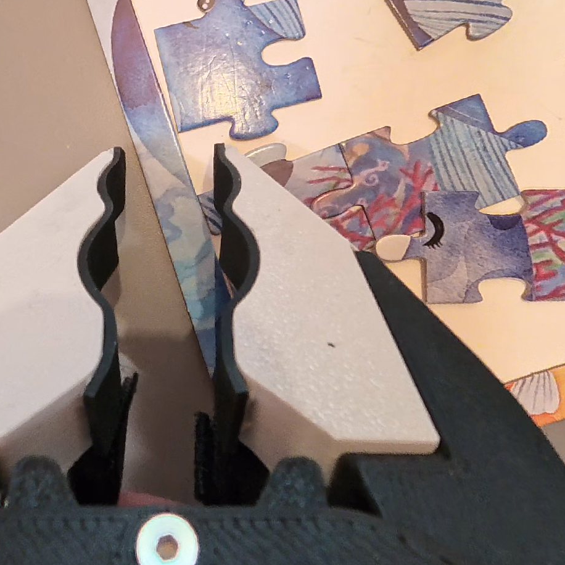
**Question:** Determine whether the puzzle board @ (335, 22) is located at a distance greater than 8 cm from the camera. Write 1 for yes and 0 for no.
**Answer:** 1

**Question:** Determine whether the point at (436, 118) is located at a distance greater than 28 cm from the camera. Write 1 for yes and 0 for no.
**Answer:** 0

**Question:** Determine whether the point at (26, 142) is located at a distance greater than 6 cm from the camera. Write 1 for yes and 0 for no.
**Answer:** 1

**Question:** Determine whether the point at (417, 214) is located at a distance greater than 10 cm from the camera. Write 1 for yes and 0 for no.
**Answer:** 1

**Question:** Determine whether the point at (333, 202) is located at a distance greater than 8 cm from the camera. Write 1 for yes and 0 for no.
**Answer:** 1

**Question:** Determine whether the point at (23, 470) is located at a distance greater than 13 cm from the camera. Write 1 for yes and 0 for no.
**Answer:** 0

